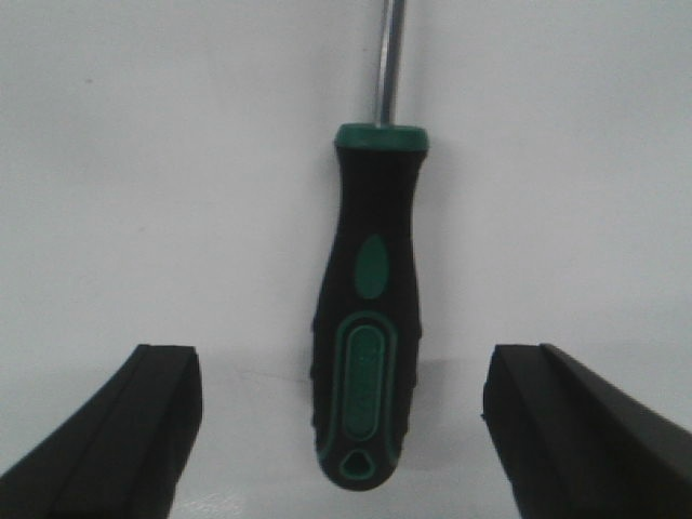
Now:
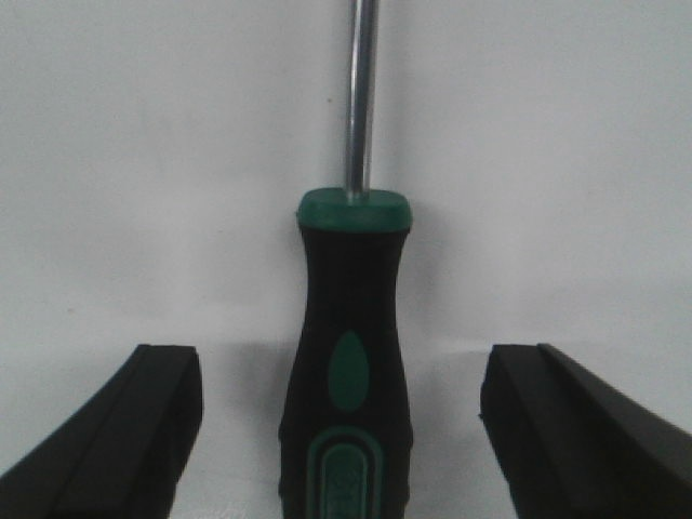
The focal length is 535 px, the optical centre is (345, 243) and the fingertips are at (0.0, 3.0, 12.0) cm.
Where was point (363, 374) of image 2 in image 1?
[387, 266]
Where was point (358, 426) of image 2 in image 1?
[378, 311]
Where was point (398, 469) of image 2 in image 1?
[409, 352]
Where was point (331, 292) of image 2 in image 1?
[362, 202]
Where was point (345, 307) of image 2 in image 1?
[373, 213]
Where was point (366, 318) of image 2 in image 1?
[390, 222]
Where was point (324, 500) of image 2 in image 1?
[349, 371]
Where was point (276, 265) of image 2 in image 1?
[314, 192]
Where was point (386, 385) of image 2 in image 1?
[405, 279]
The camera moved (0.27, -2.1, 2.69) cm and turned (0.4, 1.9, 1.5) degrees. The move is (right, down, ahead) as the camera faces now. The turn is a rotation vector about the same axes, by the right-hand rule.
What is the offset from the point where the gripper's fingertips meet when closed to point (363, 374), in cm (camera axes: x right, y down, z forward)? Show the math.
Match in image 1: (387, 266)
Lens distortion: small
Without the rotation = (387, 266) rotated by (-0.4, -1.9, -1.5) degrees = (370, 269)
Disparity in y = 269 - 374 = -105 px
Pixels from centre = 269 - 243 = 26 px
Depth = (focal length * move down - pixels from centre * move ahead) / disparity = (535 * (-2.1) - 26 * 2.69) / (-105) = (-1123.5 - 69.94) / (-105) = -1193.44 / (-105) = 11.4 cm
Right of the camera = (x - centre x) * depth / focal length = (363 - 345) * 11.4 / 535 = 0.4 cm
Down from the camera = (y - centre y) * depth / focal length = (374 - 243) * 11.4 / 535 = 2.8 cm
From the fingertips = (right, down, depth) - fingertips = (0.4, 2.8, 11.4) - (0.0, 3.0, 12.0) = (0.4, -0.2, -0.6) cm
Is that point where the fingertips would close? yes
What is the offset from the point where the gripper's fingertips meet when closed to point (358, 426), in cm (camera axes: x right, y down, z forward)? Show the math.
Match in image 1: (378, 311)
Lens distortion: small
Without the rotation = (378, 311) rotated by (-0.4, -1.9, -1.5) degrees = (362, 314)
Disparity in y = 314 - 426 = -112 px
Pixels from centre = 314 - 243 = 71 px
Depth = (focal length * move down - pixels from centre * move ahead) / disparity = (535 * (-2.1) - 71 * 2.69) / (-112) = (-1123.5 - 190.99) / (-112) = -1314.49 / (-112) = 11.7 cm
Right of the camera = (x - centre x) * depth / focal length = (358 - 345) * 11.7 / 535 = 0.3 cm
Down from the camera = (y - centre y) * depth / focal length = (426 - 243) * 11.7 / 535 = 4.0 cm
From the fingertips = (right, down, depth) - fingertips = (0.3, 4.0, 11.7) - (0.0, 3.0, 12.0) = (0.3, 1.0, -0.3) cm
Is that point where the fingertips would close? yes
